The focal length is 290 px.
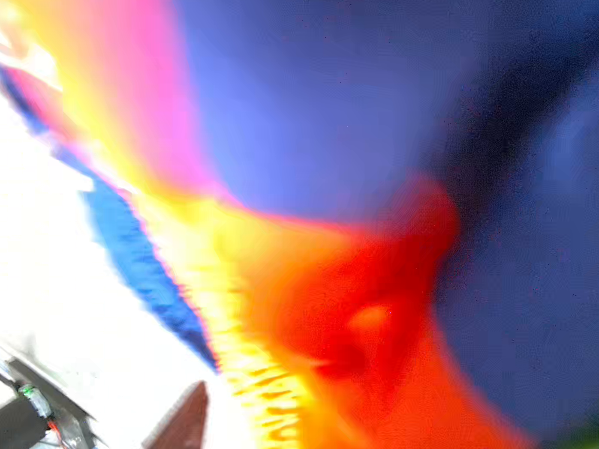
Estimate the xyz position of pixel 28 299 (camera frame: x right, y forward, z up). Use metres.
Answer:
(-0.294, 0.308, -0.077)

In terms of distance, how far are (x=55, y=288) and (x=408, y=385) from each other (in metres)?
0.31

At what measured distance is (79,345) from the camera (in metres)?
0.27

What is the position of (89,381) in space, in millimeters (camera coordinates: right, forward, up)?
(-214, 288, -151)

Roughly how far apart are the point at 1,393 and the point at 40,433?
0.22 metres

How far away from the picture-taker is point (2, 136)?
224 mm

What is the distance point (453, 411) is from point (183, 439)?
0.07 m

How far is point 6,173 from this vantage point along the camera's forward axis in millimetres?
242

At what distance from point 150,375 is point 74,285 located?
9.7 centimetres

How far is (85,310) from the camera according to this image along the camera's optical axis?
0.24 metres

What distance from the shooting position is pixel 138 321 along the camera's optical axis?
203mm

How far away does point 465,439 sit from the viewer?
0.08 m

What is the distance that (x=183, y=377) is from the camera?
19.6 centimetres

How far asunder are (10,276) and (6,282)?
23 mm

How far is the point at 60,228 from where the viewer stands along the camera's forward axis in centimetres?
22.2

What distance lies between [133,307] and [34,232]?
133 millimetres

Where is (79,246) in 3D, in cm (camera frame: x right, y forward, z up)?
(-16.6, 21.5, -1.5)

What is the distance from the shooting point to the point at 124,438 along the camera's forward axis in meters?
0.28
